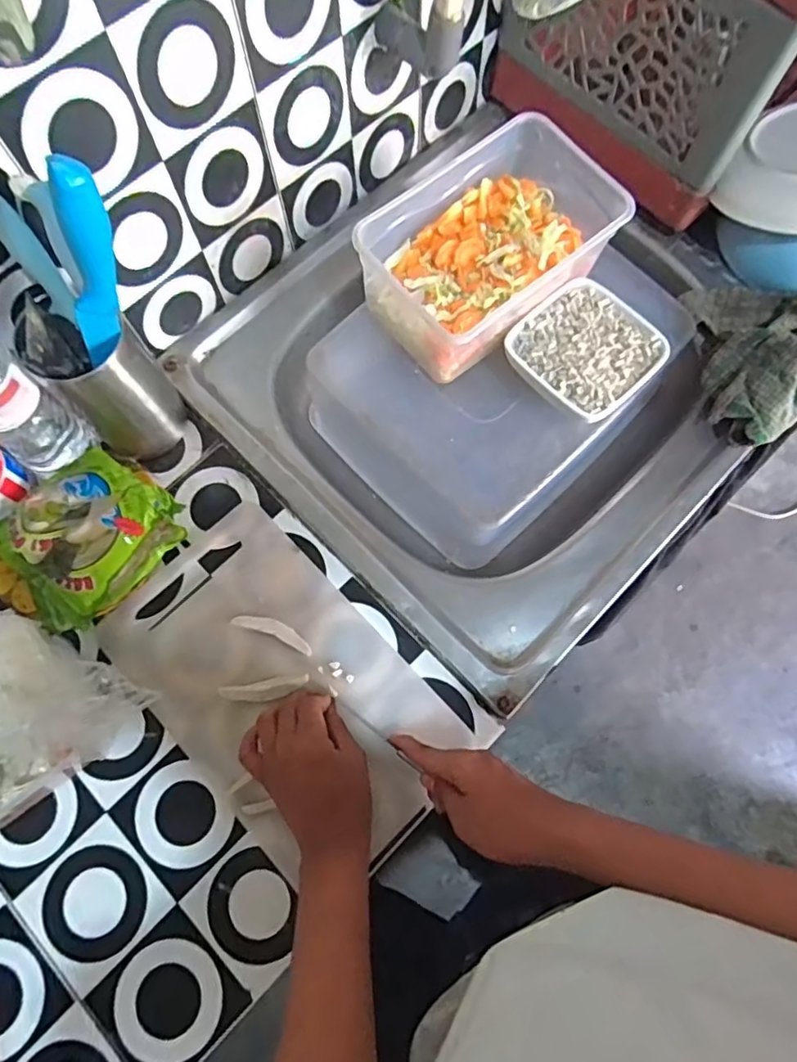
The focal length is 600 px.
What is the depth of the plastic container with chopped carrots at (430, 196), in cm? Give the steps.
Endpoints: (380, 323), (588, 155)
Physical span ≈ 25.5 cm
Apparent span = √((588 − 380)² + (323 − 155)²) = 267 px
Depth = focal length × physical span ÷ apparent span = 600 × 25.5 ÷ 267 = 57.3 cm
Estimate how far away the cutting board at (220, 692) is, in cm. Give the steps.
Endpoints: (168, 564), (404, 834)
Physical span ≈ 32.9 cm
Apparent span = √((404 − 168)² + (834 − 564)²) = 359 px
Depth = focal length × physical span ÷ apparent span = 600 × 32.9 ÷ 359 = 55.0 cm
